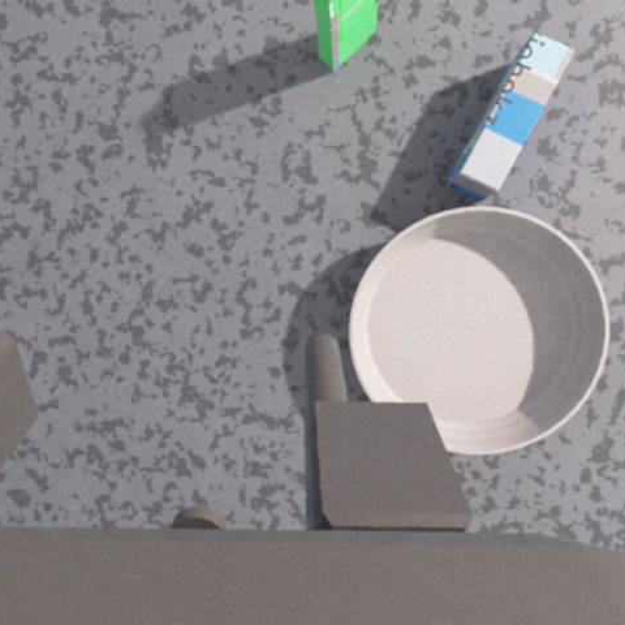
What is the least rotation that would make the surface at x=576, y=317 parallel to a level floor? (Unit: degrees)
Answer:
60 deg
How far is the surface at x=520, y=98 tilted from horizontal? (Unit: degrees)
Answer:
0 deg
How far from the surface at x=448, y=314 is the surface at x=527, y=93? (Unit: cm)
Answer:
11 cm
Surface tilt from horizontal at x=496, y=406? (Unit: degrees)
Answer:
0 deg
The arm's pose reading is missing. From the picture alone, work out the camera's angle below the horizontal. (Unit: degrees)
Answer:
84 deg
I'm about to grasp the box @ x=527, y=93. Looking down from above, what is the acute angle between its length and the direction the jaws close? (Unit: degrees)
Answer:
64 deg
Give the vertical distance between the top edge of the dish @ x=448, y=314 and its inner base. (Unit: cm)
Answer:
2 cm
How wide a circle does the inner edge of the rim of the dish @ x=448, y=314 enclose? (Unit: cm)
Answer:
12 cm
